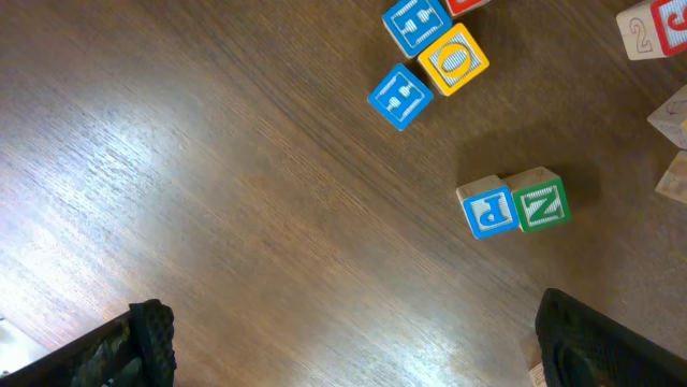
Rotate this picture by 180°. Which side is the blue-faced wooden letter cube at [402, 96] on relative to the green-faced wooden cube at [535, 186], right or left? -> right
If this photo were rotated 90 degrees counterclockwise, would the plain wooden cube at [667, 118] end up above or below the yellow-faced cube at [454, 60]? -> above
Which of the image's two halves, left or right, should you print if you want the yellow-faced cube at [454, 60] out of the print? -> left
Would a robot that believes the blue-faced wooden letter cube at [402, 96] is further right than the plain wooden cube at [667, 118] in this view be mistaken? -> yes
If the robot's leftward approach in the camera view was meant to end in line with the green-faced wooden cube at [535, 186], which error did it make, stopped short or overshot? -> overshot
